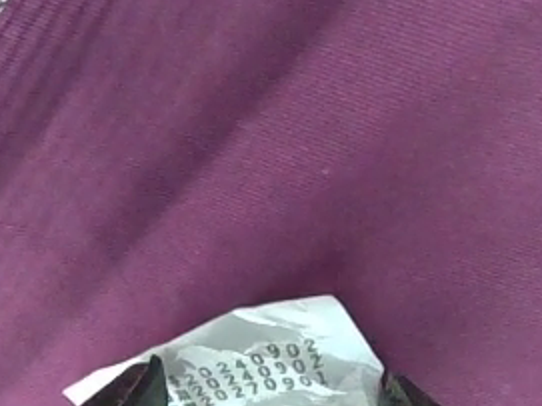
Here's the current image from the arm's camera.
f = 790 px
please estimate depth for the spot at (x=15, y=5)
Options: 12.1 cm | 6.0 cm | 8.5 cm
12.1 cm
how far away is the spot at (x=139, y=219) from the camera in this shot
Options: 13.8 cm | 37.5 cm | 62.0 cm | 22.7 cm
13.8 cm
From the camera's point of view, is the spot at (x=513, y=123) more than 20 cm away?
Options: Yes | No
No
